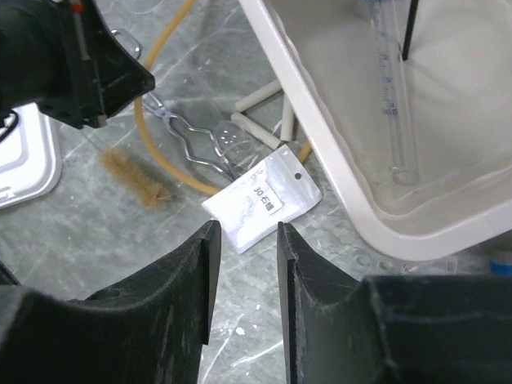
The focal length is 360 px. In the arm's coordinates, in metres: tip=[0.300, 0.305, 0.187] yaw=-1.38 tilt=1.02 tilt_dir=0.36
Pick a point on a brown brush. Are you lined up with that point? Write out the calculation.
Brown brush: at (153, 194)
Going straight down, the gripper lands at: (309, 230)
Error right in the image ≈ -0.148 m
Error up in the image ≈ 0.036 m
Image right, in the arm's axes = (cos(yaw), sin(yaw)) = (cos(-1.38), sin(-1.38)) = (0.190, -0.982)
Image up, in the arm's axes = (-sin(yaw), cos(yaw)) = (0.982, 0.190)
Move = error right * image right + error up * image up = -0.148 * (0.190, -0.982) + 0.036 * (0.982, 0.190) = (0.007, 0.152) m
Target = tip + move = (0.300, 0.305) + (0.007, 0.152) = (0.307, 0.457) m
Distance to move = sqrt(0.007^2 + 0.152^2) = 0.152 m
Lined up (within 0.02 m)? 0.152 >= 0.02, so no
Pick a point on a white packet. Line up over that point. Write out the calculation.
White packet: at (273, 194)
Going straight down, the gripper lands at: (309, 230)
Error right in the image ≈ -0.027 m
Error up in the image ≈ 0.032 m
Image right, in the arm's axes = (cos(yaw), sin(yaw)) = (cos(-1.38), sin(-1.38)) = (0.190, -0.982)
Image up, in the arm's axes = (-sin(yaw), cos(yaw)) = (0.982, 0.190)
Move = error right * image right + error up * image up = -0.027 * (0.190, -0.982) + 0.032 * (0.982, 0.190) = (0.026, 0.033) m
Target = tip + move = (0.300, 0.305) + (0.026, 0.033) = (0.326, 0.338) m
Distance to move = sqrt(0.026^2 + 0.033^2) = 0.042 m
Lined up already (within 0.02 m)? 0.042 >= 0.02, so no
